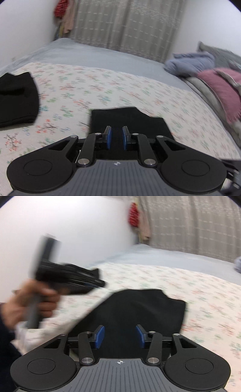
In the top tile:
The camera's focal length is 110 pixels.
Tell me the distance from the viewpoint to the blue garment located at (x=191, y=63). Looks like 89.2 cm.
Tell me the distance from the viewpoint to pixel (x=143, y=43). Looks like 191.0 cm.
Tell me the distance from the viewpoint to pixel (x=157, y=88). Looks like 56.7 cm.
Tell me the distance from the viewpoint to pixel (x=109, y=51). Looks like 110.2 cm.
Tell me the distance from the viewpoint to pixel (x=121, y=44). Looks like 192.1 cm.
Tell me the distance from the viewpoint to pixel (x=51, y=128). Looks like 23.5 cm.
